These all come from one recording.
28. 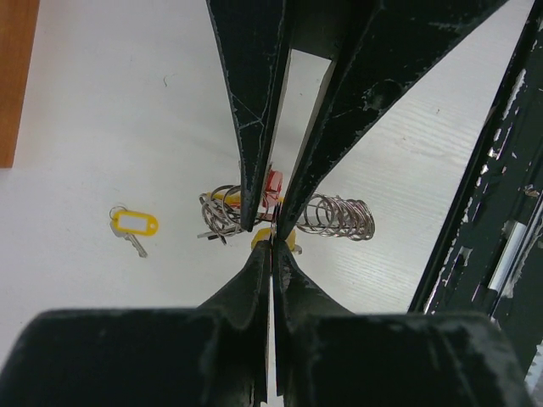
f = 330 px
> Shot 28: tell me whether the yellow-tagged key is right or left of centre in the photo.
Left.
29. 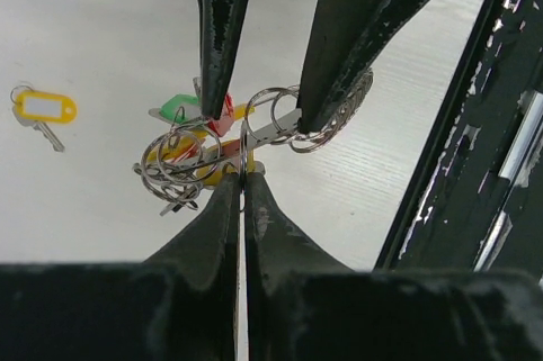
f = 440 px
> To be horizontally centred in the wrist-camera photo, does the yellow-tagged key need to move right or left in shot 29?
Right.
